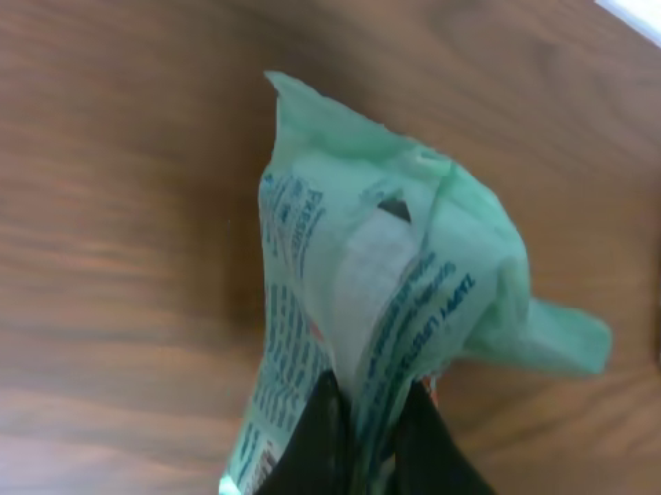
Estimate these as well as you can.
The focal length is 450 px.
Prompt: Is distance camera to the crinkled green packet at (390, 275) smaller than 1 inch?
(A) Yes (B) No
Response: (B)

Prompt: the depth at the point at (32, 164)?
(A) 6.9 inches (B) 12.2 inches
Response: (A)

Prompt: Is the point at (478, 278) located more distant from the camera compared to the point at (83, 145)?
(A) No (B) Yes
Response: (A)

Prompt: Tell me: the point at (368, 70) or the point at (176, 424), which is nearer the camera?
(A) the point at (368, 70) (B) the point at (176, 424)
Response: (B)

